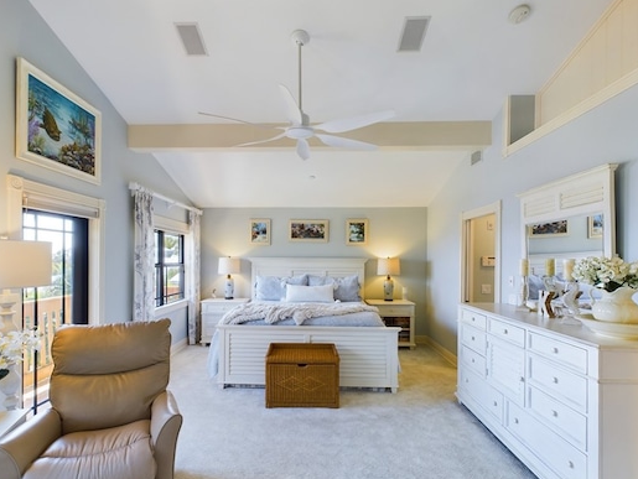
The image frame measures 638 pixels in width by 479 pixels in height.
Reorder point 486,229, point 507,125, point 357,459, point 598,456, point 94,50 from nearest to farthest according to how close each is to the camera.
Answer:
point 598,456
point 357,459
point 94,50
point 507,125
point 486,229

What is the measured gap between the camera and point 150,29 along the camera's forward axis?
2597mm

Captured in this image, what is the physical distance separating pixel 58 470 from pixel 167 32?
305 cm

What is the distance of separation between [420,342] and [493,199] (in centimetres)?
289

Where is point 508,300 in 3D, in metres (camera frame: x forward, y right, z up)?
(3.40, 1.96, -0.65)

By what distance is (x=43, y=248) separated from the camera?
1918 mm

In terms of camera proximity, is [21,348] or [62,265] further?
[62,265]

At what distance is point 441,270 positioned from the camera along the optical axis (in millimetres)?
5125

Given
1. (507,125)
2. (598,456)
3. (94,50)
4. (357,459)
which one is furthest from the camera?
(507,125)

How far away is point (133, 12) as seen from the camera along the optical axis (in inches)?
97.5

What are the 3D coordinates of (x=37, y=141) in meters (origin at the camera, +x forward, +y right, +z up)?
(2.46, -2.24, 0.77)

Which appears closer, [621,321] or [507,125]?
[621,321]

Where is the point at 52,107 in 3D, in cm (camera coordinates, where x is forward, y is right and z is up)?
(260, -222, 109)

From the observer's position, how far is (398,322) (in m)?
5.33

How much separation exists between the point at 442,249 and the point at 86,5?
16.2ft

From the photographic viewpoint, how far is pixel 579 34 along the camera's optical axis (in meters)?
2.74

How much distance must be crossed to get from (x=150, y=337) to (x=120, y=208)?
6.75 feet

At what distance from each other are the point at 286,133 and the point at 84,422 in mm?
2337

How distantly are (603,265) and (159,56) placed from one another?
3.65 metres

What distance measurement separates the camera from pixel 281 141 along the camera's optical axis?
364 cm

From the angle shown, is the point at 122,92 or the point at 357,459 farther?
the point at 122,92

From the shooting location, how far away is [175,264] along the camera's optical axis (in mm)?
5255

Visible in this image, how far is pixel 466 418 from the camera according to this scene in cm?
294
